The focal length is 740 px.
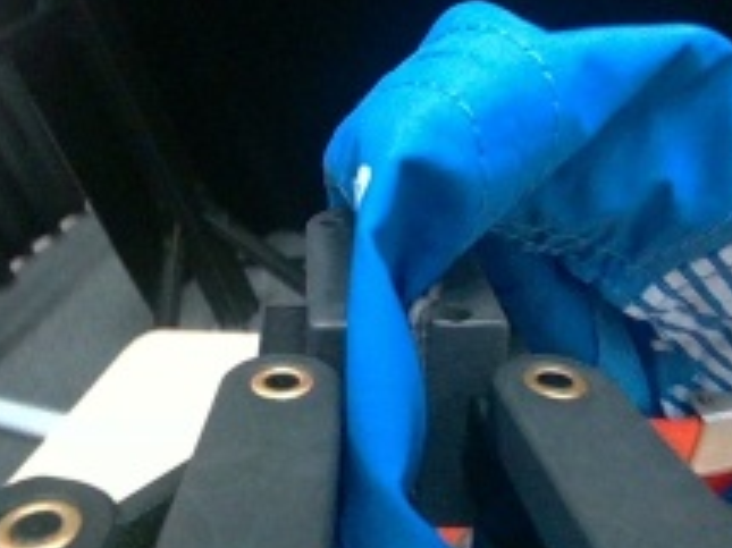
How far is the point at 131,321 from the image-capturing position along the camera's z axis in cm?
189.6

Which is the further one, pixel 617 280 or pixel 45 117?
pixel 45 117

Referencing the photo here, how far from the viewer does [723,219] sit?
0.332 ft

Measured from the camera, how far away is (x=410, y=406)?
77mm

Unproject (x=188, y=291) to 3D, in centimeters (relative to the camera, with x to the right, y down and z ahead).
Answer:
(-45.2, 4.3, 185.3)

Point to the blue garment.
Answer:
(536, 175)

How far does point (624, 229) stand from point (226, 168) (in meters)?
1.543

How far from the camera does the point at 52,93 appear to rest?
4.451 ft

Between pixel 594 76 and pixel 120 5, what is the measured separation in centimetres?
151.9

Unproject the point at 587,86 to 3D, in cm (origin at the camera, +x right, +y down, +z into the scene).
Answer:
(2.5, -2.1, 8.5)

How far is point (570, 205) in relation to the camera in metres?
0.099

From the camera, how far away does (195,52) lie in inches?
56.21

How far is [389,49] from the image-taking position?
4.190ft

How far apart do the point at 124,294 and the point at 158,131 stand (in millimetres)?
706

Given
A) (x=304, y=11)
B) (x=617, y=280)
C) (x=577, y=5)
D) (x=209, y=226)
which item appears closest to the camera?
(x=617, y=280)

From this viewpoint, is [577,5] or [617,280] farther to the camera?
[577,5]

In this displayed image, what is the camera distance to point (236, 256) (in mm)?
1664

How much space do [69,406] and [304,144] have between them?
2.672ft
